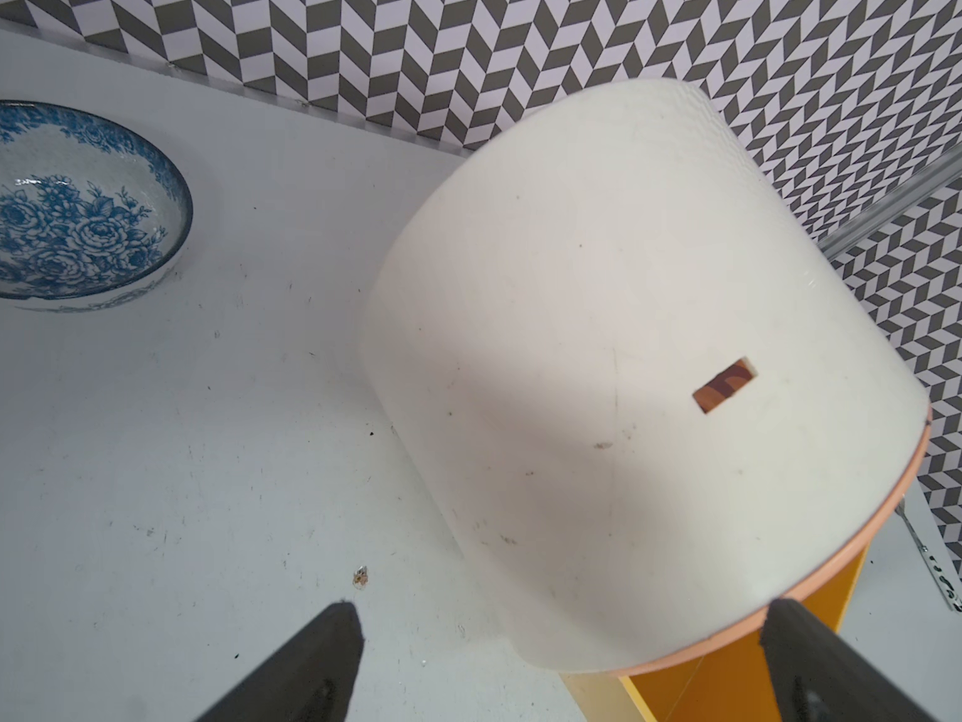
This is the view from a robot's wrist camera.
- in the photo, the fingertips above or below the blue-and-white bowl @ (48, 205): below
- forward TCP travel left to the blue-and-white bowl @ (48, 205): 21.1 centimeters
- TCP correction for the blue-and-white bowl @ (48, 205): 30.1 centimeters to the left; 5.7 centimeters up
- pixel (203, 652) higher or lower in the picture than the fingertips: lower
